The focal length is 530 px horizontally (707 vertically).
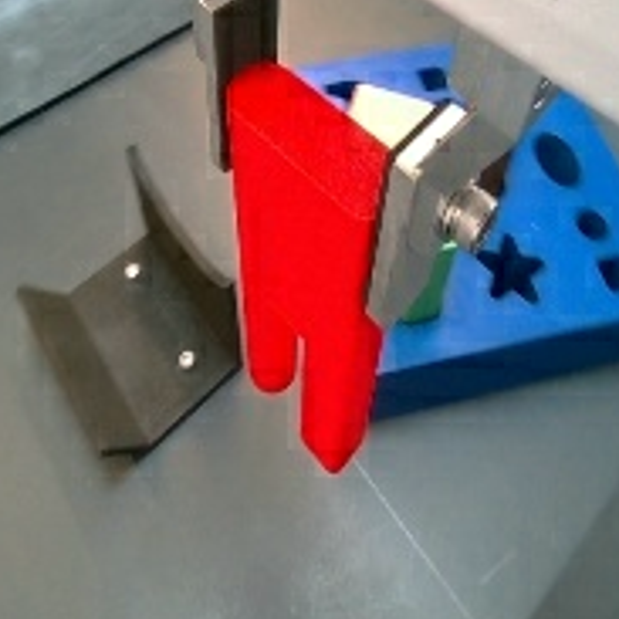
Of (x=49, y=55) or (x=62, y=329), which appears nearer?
(x=62, y=329)

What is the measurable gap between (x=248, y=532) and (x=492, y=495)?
156 millimetres

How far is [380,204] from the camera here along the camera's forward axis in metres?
0.12

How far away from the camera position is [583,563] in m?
0.32

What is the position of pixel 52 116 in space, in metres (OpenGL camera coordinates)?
(-0.243, 0.137, -0.487)

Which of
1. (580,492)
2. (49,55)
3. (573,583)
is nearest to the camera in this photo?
(573,583)

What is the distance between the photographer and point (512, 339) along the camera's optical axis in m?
0.34

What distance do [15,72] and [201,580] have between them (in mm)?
388

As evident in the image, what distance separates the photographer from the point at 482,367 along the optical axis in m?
0.35

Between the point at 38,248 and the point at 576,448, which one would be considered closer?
the point at 576,448

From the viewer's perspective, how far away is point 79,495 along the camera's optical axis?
0.33 metres

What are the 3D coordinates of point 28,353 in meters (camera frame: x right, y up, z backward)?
(-0.205, -0.024, -0.374)

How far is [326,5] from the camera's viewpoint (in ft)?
1.91

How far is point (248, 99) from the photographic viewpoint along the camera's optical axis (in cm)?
13.8

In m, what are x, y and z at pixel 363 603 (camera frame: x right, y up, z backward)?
(0.032, -0.130, -0.311)

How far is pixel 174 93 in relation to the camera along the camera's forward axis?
0.51 metres

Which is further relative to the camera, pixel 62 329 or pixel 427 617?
pixel 62 329

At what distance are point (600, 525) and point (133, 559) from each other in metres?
0.28

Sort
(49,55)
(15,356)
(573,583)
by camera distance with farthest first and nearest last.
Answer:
(49,55)
(15,356)
(573,583)

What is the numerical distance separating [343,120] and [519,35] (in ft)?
0.23

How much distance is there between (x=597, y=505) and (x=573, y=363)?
2.85 inches

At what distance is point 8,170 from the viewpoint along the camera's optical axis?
45.4cm

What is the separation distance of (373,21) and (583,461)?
38.8 centimetres
